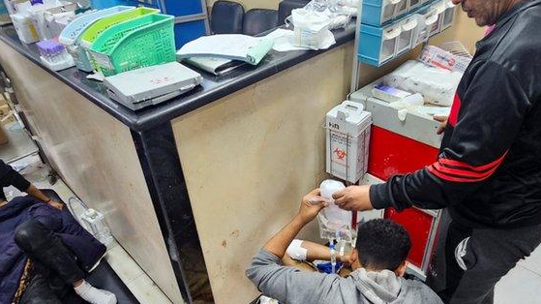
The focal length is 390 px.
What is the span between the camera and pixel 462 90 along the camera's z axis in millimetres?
1089

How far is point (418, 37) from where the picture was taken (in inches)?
72.4

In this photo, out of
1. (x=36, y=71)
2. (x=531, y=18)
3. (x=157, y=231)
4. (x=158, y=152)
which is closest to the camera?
(x=531, y=18)

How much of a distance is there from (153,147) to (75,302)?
4.12ft

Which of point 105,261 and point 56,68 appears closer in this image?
point 56,68

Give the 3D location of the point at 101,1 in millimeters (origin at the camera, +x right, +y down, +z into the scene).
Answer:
(-1697, -1484, 3937)

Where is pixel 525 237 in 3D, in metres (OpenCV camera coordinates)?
(0.76, 0.26, 1.20)

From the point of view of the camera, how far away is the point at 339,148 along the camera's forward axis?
181cm

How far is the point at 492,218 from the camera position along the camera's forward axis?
1.16 m

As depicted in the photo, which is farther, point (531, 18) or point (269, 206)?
point (269, 206)

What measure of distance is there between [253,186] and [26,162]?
8.80 ft

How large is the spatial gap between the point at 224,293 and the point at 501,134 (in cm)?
130

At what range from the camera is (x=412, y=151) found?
1699 mm

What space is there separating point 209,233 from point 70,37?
937 mm

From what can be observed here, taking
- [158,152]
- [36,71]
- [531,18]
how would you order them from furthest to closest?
[36,71], [158,152], [531,18]

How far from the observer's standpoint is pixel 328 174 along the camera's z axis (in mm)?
2045

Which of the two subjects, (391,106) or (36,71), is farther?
(36,71)

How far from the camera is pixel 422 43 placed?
1999mm

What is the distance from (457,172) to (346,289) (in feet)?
1.39

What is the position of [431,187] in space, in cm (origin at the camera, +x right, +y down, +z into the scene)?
(44, 10, 111)

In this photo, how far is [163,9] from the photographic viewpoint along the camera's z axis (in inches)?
165

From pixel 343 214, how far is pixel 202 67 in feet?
3.25

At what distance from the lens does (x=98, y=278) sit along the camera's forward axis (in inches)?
83.7
